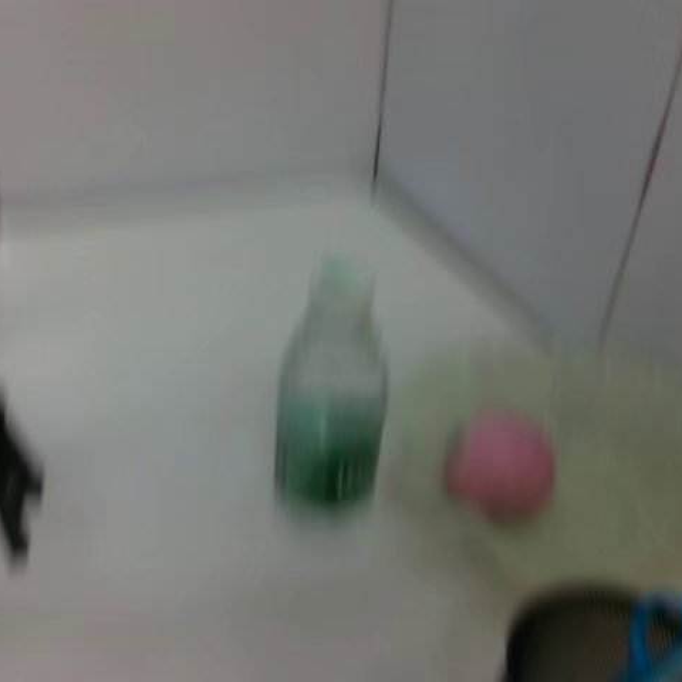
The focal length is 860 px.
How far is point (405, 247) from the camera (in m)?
0.771
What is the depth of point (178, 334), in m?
0.648
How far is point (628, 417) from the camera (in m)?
0.564
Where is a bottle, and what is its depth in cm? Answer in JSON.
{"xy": [333, 387], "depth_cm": 44.6}
